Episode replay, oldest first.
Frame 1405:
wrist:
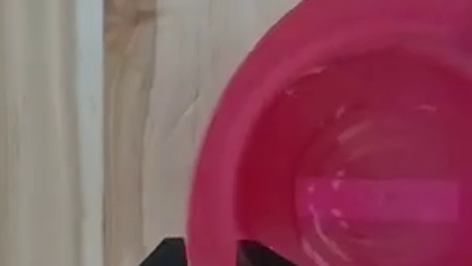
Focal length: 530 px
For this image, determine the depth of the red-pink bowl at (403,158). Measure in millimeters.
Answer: Close to 169 millimetres.
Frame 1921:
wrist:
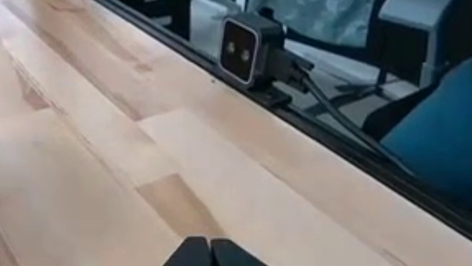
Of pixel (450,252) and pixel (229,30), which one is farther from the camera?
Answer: Pixel (229,30) is more distant.
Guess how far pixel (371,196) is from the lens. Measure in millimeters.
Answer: I'd estimate 333 millimetres.
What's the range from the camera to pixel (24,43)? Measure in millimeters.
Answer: It's 515 millimetres away.
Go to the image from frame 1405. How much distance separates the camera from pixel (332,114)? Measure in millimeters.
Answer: About 166 millimetres from the camera.
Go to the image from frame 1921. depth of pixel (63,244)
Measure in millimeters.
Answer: Estimated at 281 millimetres.
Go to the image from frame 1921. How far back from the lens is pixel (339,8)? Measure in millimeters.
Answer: That's 2348 millimetres.
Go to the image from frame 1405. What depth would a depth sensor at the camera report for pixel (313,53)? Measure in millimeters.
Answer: 162 millimetres, roughly.
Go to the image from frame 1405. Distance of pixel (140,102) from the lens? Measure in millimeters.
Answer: I'd estimate 162 millimetres.
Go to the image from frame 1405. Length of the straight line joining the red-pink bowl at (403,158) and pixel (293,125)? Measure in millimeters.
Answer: approx 35 millimetres
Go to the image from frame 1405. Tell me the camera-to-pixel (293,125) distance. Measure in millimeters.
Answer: Depth: 165 millimetres.
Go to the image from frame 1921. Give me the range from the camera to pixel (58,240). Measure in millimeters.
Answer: Pixel (58,240) sits about 283 millimetres away.
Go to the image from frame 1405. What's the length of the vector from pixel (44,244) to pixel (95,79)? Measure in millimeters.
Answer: Estimated: 54 millimetres.
